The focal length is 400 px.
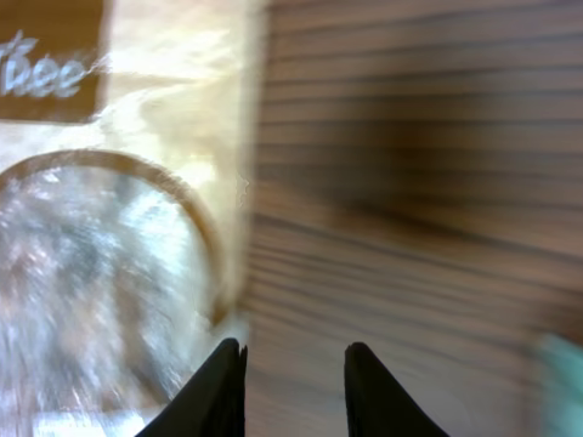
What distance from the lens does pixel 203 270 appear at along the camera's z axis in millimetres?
149

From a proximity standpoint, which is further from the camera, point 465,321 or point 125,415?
point 125,415

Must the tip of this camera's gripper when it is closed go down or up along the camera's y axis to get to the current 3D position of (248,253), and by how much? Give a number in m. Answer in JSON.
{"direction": "up", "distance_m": 0.022}

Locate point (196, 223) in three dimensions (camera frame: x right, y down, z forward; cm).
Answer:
(-3.5, 0.2, 14.5)

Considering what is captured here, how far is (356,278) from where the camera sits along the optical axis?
0.14 meters

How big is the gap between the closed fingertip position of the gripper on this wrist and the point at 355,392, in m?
0.02

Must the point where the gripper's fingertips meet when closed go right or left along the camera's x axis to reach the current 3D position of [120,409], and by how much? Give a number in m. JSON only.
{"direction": "left", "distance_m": 0.070}

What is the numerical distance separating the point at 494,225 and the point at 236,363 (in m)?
0.09

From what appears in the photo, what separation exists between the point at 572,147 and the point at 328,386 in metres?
0.11

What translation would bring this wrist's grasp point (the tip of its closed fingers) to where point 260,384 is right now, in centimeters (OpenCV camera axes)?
(-1.5, 3.2, 6.4)

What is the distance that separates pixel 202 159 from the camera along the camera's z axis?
142mm

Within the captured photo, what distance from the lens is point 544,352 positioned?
121 mm

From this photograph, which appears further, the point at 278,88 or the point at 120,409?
the point at 120,409

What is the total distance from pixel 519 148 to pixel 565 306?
5.0 cm

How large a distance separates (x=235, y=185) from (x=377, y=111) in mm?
56

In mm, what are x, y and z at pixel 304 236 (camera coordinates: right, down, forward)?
(5, 6, 139)

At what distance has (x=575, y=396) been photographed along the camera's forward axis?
4.55 inches

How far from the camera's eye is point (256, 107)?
0.14 metres

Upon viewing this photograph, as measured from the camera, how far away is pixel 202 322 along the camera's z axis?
152 mm

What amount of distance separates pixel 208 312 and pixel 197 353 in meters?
0.02

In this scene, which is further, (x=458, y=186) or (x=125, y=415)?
(x=125, y=415)

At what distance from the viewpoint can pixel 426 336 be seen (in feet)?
0.43

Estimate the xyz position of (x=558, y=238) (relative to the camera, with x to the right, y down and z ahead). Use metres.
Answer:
(0.079, 0.006, 0.113)

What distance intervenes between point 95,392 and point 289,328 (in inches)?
3.30

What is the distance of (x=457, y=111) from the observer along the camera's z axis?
114 millimetres
